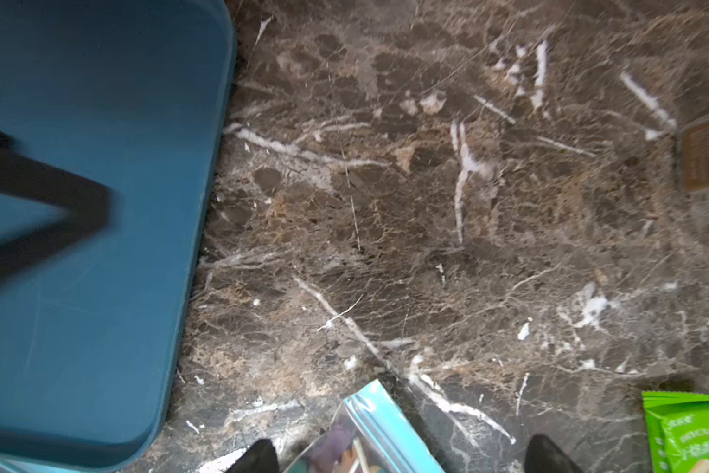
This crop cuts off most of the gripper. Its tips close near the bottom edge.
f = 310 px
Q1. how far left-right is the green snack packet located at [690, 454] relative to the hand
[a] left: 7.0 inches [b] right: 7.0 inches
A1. b

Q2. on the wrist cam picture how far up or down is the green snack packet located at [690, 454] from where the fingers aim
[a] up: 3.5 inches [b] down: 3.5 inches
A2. b

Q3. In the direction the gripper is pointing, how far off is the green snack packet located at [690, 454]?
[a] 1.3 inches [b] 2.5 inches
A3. b

